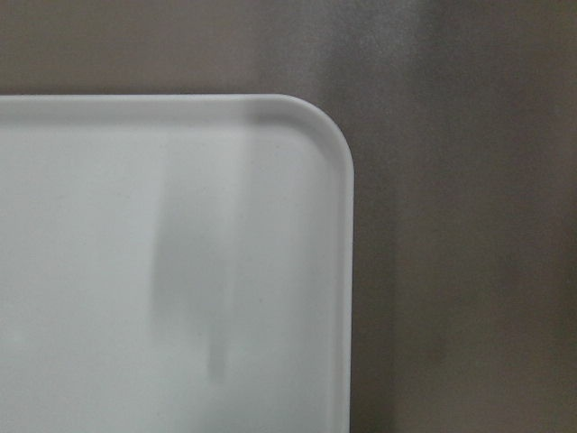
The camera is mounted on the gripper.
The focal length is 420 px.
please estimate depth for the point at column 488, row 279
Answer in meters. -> 0.177 m.
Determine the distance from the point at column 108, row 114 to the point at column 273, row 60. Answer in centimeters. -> 8.1 cm.
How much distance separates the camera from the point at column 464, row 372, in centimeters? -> 17.6 cm.
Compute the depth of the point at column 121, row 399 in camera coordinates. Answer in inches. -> 7.3 in.
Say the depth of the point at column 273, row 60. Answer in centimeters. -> 19.2 cm.
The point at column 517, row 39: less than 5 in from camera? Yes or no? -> No.
